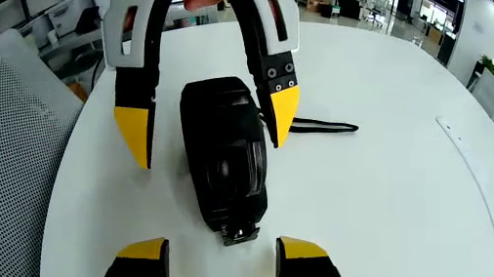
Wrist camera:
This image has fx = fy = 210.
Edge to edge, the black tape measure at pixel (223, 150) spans 4.2 centimeters.
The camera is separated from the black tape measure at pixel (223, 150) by 10.2 centimeters.
